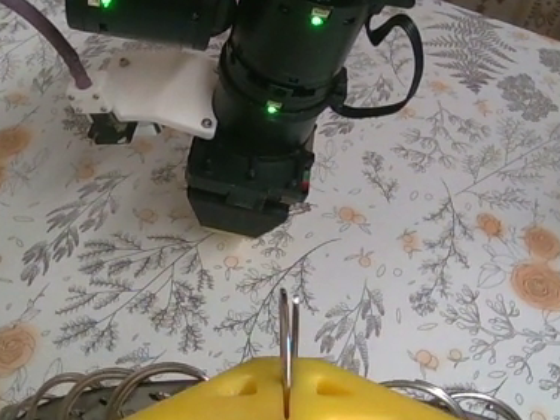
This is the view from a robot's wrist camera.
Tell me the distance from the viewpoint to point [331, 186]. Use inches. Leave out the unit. 17.2
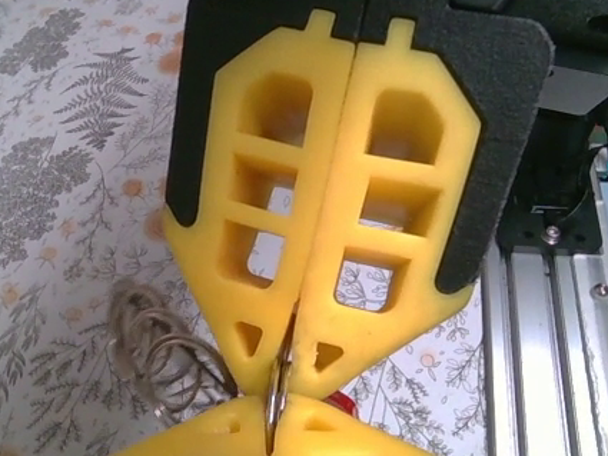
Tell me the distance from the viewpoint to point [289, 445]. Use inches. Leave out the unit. 2.9
